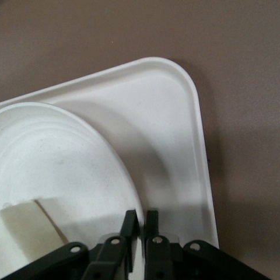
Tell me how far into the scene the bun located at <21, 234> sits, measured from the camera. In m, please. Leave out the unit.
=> 0.176
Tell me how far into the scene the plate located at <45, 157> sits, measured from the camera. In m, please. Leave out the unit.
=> 0.198
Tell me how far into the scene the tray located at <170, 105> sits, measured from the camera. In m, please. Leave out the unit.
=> 0.153
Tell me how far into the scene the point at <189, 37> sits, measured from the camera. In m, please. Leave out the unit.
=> 0.152
